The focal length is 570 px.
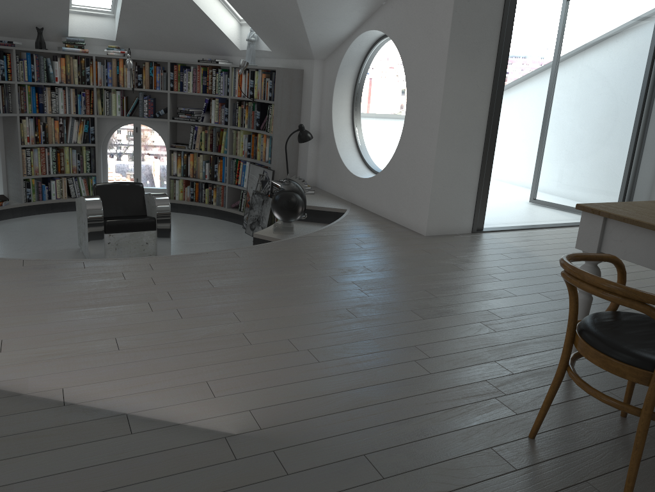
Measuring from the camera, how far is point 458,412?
2.28 m

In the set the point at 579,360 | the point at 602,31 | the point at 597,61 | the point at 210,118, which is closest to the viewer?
the point at 579,360

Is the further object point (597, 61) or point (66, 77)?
point (597, 61)

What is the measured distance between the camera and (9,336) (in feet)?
8.59

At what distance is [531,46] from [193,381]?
63.3ft

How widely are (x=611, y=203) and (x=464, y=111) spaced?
237 cm

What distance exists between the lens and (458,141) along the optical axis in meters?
4.88

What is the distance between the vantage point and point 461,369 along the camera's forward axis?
104 inches

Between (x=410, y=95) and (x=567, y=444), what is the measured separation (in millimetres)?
3575

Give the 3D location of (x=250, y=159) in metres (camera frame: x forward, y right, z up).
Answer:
(7.29, -0.99, 0.90)

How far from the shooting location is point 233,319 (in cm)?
298

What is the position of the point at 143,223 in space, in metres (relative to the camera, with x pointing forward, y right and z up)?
(5.81, -1.88, 0.06)

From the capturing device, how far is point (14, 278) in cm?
331

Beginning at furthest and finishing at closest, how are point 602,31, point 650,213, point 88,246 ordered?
point 602,31, point 88,246, point 650,213

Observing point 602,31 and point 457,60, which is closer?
point 457,60

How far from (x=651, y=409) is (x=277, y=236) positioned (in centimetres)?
382

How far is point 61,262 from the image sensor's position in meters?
3.62

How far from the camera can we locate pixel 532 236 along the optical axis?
17.3ft

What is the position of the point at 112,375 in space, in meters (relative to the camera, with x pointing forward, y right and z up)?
(2.35, -0.89, -0.61)

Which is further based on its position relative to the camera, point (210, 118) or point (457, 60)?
point (210, 118)

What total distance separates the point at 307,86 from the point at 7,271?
13.7ft

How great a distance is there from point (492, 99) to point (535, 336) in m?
2.52

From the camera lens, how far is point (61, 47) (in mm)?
7365
